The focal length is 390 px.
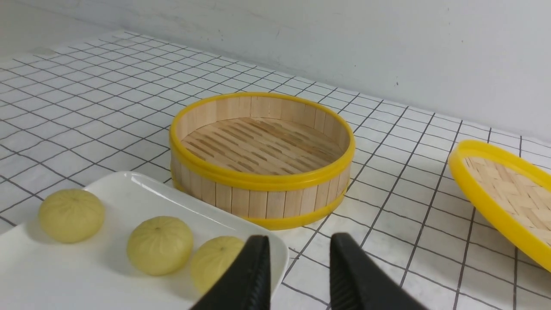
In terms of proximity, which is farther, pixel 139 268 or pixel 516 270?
pixel 516 270

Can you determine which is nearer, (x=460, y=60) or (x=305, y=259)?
(x=305, y=259)

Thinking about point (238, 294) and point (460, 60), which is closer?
point (238, 294)

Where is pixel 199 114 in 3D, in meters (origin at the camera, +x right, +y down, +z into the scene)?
(-0.114, -0.065, 0.532)

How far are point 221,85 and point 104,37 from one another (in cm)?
43.6

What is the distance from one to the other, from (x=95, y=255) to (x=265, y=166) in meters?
0.20

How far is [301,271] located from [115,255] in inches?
6.86

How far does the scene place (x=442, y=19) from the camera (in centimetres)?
65.5

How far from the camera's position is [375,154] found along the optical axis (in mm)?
578

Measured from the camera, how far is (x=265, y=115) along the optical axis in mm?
579

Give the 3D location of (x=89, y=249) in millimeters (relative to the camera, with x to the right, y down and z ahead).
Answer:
(-182, 82, 369)

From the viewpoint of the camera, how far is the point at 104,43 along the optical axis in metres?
0.96

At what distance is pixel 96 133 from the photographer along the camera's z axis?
573mm

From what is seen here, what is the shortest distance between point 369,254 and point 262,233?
0.367ft

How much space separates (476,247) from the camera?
1.375ft

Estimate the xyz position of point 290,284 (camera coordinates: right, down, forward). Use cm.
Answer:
(0.6, 11.1, 35.5)

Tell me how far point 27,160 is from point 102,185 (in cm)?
14.9

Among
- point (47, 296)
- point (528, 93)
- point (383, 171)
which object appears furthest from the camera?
point (528, 93)

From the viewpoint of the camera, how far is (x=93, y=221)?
0.37 meters

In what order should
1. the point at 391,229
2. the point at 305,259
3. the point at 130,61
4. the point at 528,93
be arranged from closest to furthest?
the point at 305,259
the point at 391,229
the point at 528,93
the point at 130,61

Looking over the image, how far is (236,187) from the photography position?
390mm

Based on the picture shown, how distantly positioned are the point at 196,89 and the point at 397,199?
17.42 inches

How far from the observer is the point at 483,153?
0.48 metres
